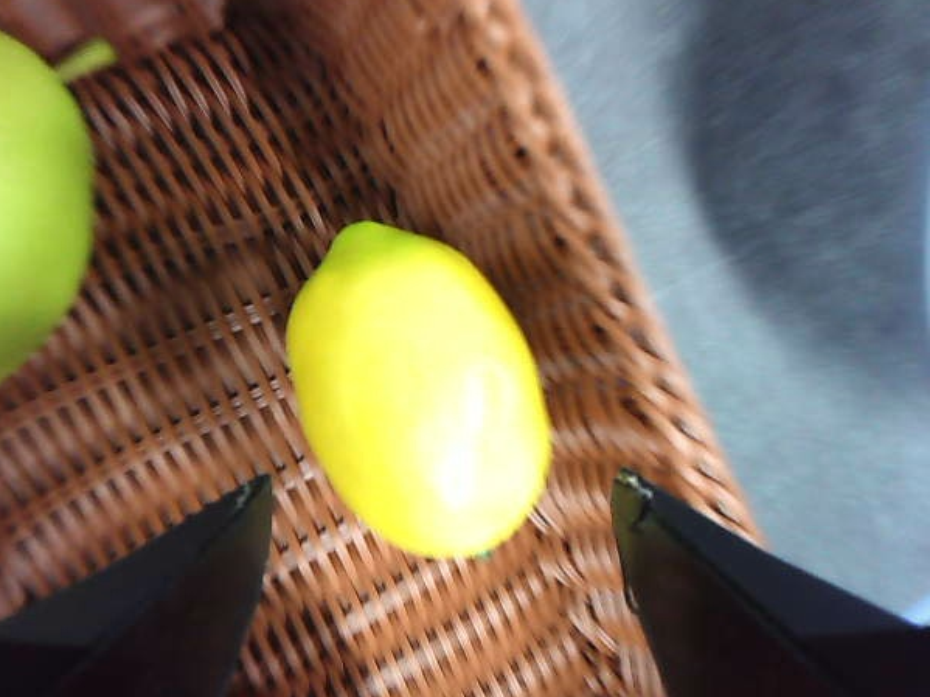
### State the distance between the gripper fingertips and the lemon. (Unit: inches) Return JSON.
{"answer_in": 1}

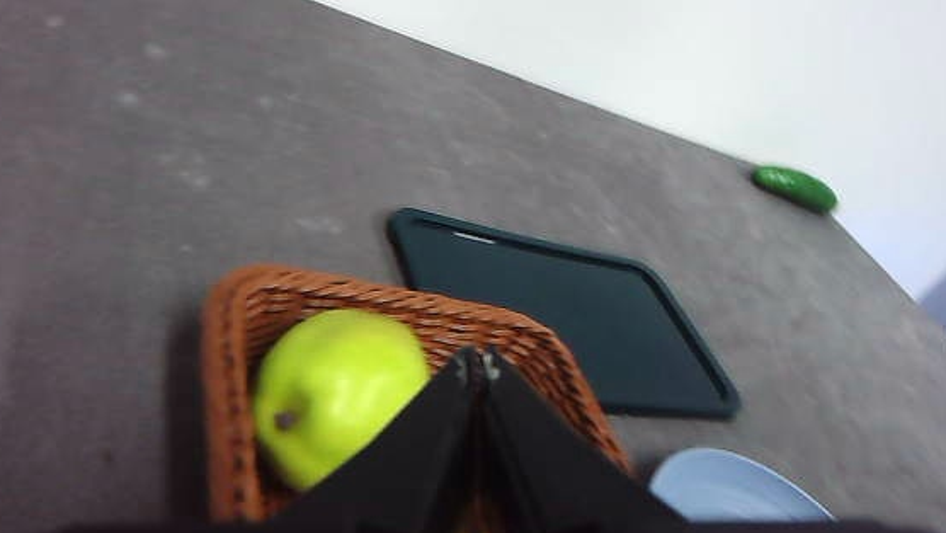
### State the distance between the gripper fingertips and the basket @ [242, 319]. (Unit: inches) Return JSON.
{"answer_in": 8}

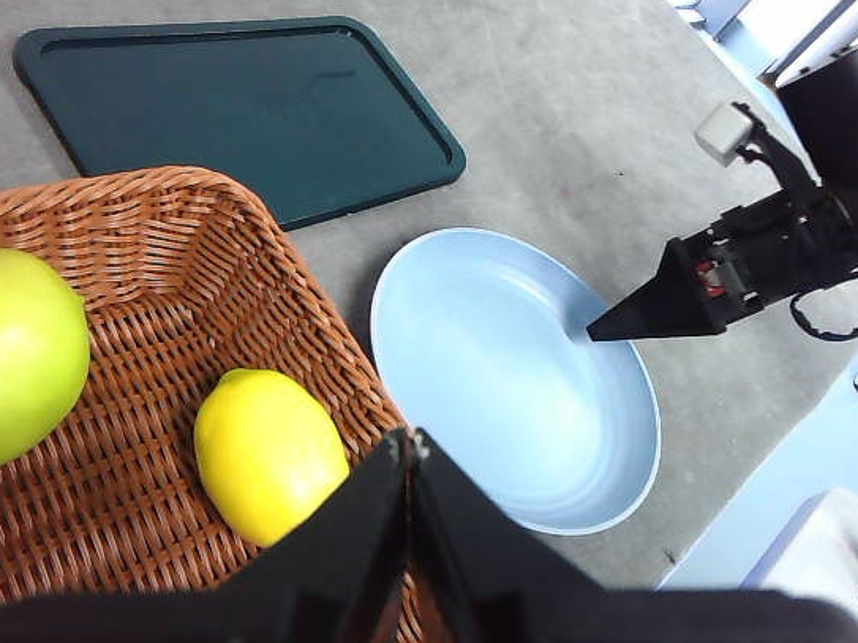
### State the distance between the gripper fingertips and the basket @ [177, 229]. (Unit: inches) Return JSON.
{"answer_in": 10}

